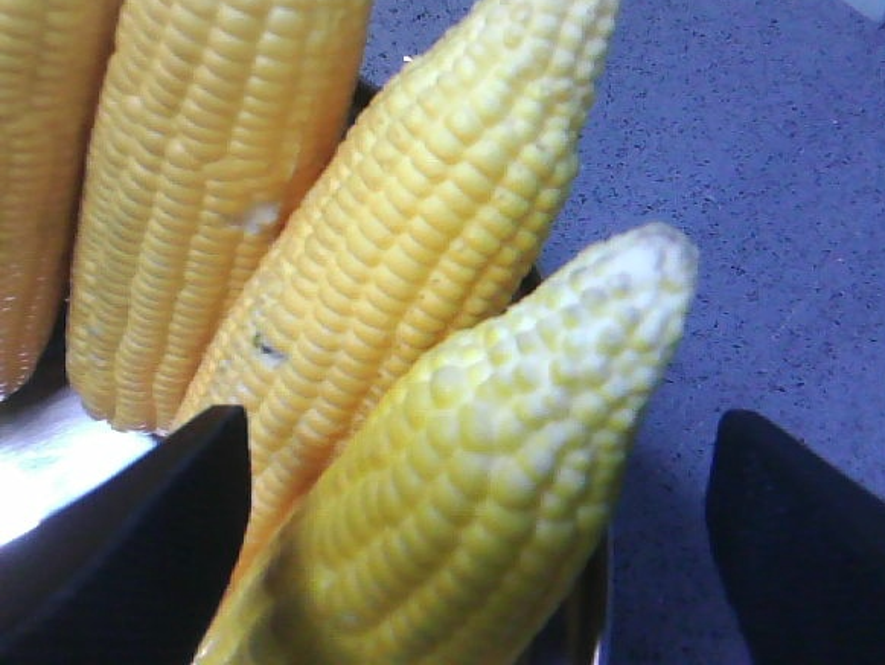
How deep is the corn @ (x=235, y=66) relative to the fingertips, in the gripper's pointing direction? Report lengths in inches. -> About 1.1 inches.
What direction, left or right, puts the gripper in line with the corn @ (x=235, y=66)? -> Should be left.
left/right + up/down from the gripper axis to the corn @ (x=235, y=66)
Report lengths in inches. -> Shift 1.6 inches to the left and 2.3 inches up.
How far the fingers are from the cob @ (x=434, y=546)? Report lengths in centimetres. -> It measures 1.8 centimetres.
